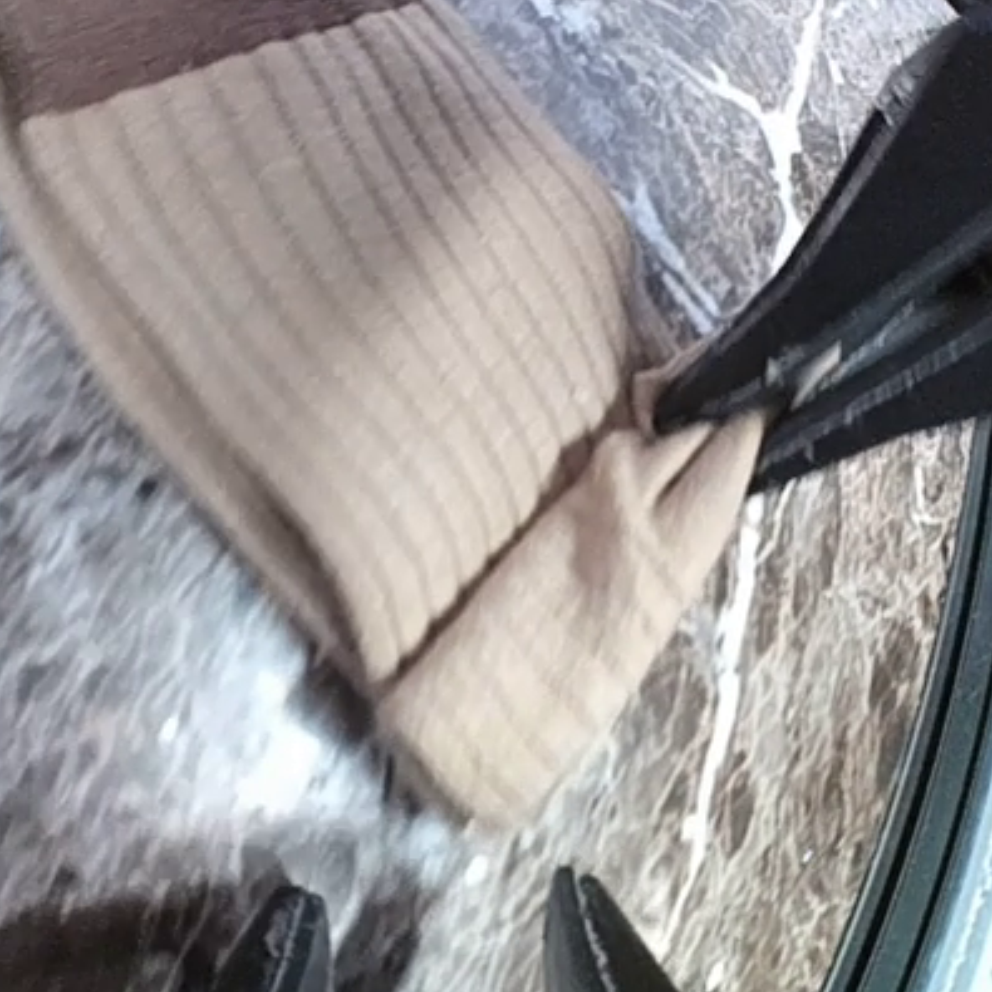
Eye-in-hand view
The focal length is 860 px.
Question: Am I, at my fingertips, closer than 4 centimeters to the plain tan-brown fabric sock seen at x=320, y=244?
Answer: No.

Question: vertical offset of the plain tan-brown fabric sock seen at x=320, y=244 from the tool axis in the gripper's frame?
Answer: Up by 6.9 centimeters.

